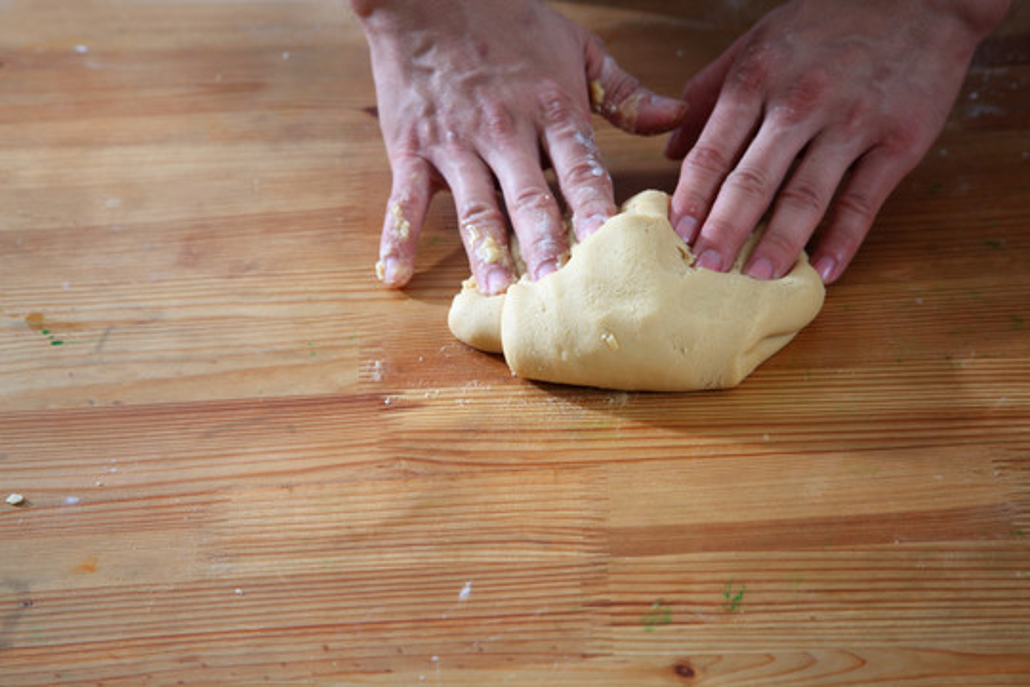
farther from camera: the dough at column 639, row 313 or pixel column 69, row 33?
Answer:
Pixel column 69, row 33.
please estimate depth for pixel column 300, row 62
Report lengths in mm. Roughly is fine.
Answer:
898 millimeters.
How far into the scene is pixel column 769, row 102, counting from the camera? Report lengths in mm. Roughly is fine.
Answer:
725 millimeters.
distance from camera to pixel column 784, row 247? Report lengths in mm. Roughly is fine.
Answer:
685 millimeters.
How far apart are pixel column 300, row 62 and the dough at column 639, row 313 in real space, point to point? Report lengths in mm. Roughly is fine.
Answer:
388 millimeters.
